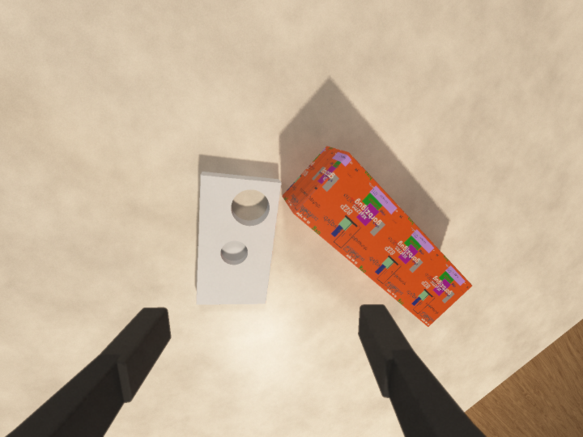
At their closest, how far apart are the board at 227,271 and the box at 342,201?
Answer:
0.5 cm
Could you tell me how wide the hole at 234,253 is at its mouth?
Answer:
2.9 cm
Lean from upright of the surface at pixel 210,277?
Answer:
90°
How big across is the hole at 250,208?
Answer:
3.9 cm
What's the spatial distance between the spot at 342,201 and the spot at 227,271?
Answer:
14.6 cm
